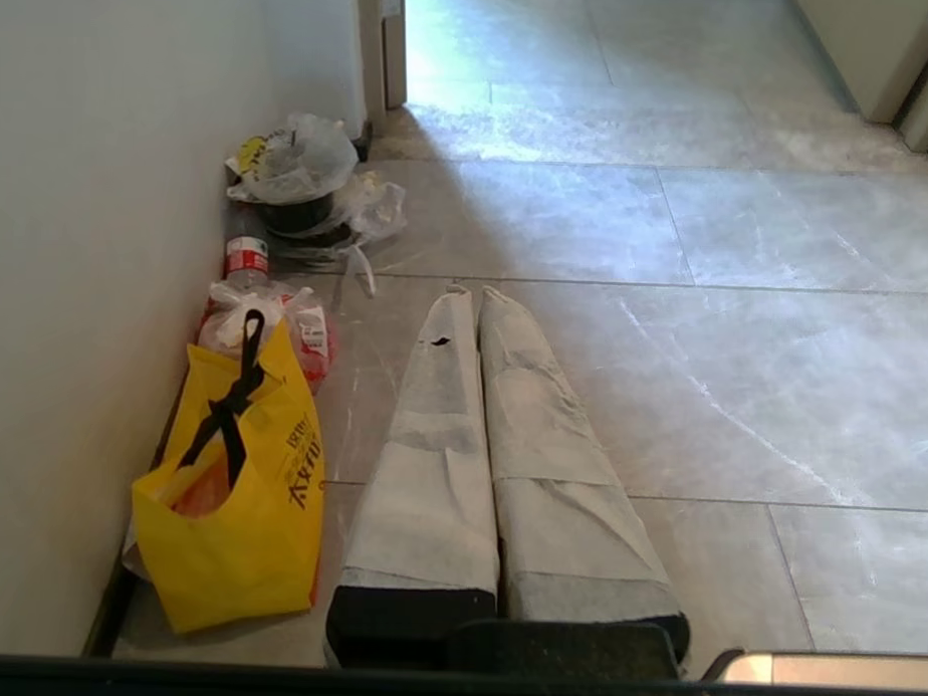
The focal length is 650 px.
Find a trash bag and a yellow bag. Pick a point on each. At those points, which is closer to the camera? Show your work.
Trash bag: at (297, 162), depth ≈ 103.1 cm
Yellow bag: at (231, 558), depth ≈ 60.0 cm
Compare the depths: 60.0 < 103.1
Closer to the camera: yellow bag
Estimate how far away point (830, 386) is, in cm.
96.6
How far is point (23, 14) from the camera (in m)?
0.545
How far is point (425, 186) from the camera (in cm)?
132.5
